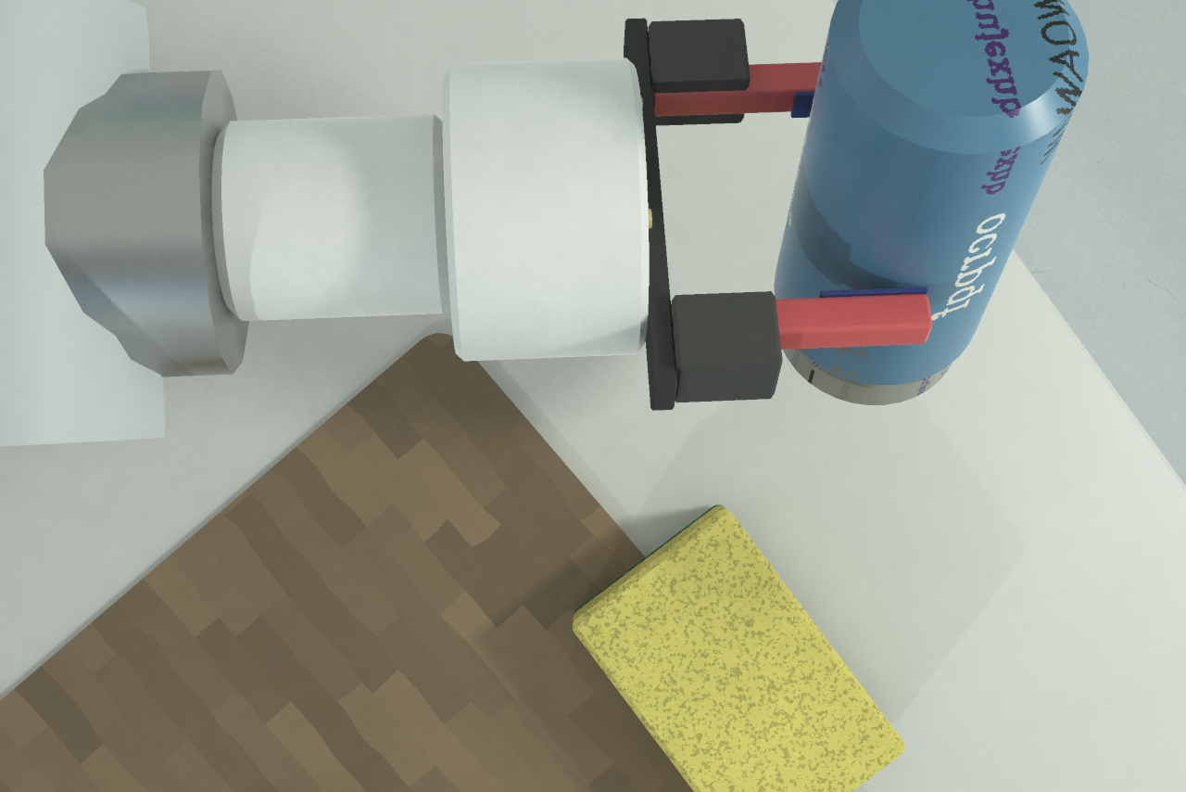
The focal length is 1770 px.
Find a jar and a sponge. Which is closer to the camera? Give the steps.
Jar: at (924, 169), depth ≈ 40.7 cm
Sponge: at (733, 670), depth ≈ 59.3 cm
Depths: 40.7 < 59.3
Closer: jar
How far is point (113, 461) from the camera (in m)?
0.628
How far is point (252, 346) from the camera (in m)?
0.628
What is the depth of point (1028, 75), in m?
0.402
